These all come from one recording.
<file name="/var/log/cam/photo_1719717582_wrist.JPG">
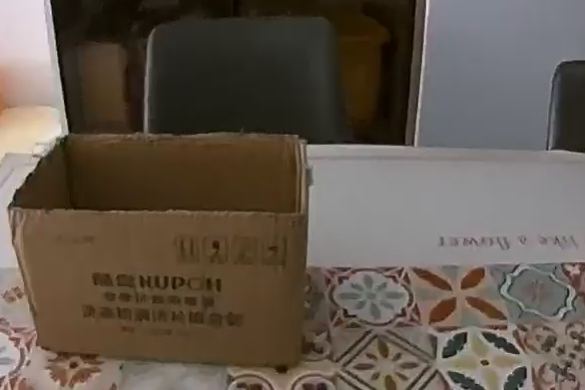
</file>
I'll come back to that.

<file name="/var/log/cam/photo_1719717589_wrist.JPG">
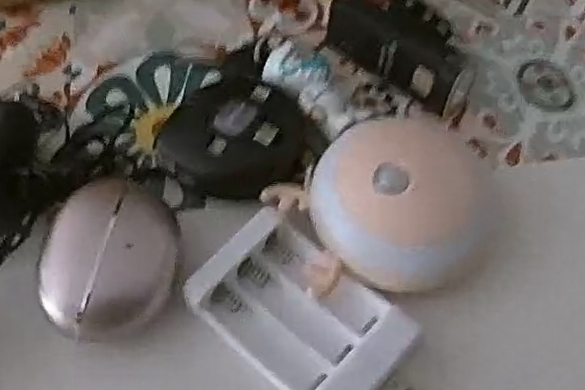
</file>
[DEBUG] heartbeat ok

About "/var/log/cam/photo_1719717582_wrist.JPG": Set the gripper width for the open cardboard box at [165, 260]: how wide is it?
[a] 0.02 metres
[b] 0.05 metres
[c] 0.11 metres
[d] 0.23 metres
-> [d]
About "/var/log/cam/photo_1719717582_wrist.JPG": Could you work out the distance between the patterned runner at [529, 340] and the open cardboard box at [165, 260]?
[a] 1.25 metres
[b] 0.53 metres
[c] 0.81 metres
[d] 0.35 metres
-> [d]
